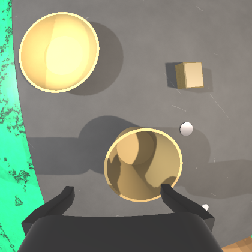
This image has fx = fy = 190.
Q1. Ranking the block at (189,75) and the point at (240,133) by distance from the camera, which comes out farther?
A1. The point at (240,133)

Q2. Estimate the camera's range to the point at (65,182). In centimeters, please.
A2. 29.3 centimeters

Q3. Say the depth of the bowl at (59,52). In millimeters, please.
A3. 253 millimeters

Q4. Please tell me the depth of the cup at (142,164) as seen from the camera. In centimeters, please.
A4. 29.0 centimeters

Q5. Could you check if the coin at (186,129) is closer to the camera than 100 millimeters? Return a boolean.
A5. False

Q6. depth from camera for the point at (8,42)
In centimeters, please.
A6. 84.5 centimeters

